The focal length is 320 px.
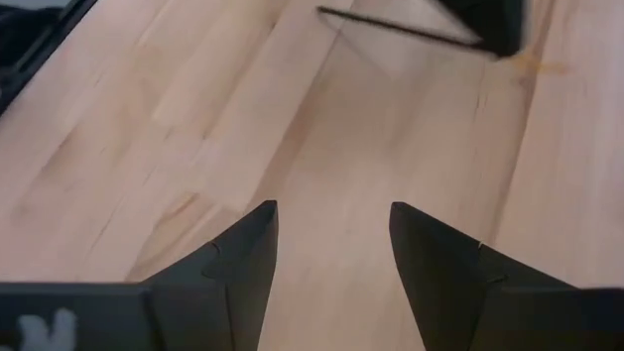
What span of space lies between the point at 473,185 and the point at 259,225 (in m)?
0.154

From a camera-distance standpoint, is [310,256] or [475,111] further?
[475,111]

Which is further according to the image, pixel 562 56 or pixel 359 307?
pixel 562 56

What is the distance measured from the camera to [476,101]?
21.0 cm

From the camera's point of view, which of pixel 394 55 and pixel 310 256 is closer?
pixel 310 256

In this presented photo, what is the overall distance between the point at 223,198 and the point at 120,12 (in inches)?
7.28

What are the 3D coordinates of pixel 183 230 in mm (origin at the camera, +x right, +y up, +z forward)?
(-77, -33, 190)

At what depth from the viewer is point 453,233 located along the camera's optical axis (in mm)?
81

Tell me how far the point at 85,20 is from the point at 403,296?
0.308 m

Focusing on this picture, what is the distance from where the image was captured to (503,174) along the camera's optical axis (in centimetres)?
19.2

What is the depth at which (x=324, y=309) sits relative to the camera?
171 mm

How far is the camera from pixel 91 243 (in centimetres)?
19.0

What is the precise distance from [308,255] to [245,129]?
9.1 centimetres

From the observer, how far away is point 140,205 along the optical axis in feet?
0.646

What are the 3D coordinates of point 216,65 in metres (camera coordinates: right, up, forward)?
(-0.069, 0.079, 0.231)

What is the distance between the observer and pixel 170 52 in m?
0.238

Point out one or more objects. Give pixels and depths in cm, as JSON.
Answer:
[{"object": "held brush", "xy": [401, 28], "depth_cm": 23.4}]

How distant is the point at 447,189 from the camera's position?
191mm
